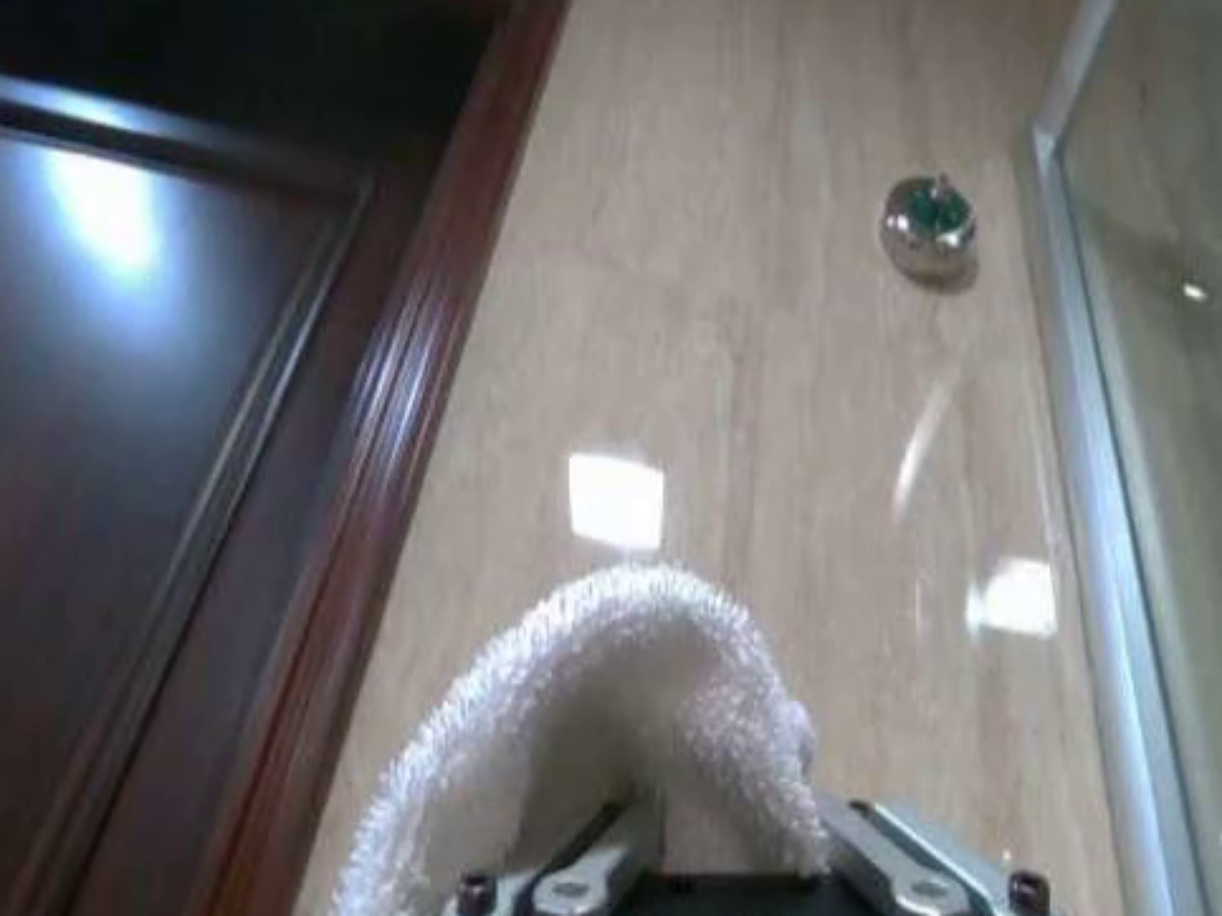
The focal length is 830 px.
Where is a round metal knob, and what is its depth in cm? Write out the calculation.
Pixel: (929, 229)
Edges: (879, 232), (975, 232)
Size in the image = 975 − 879 = 96 px
Real size ≈ 9.4 cm
Distance from the camera = focal length × real size / size in the image = 830 × 9.4 / 96 = 81.3 cm
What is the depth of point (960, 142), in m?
0.926
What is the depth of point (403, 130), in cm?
98.7
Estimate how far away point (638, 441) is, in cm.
67.7
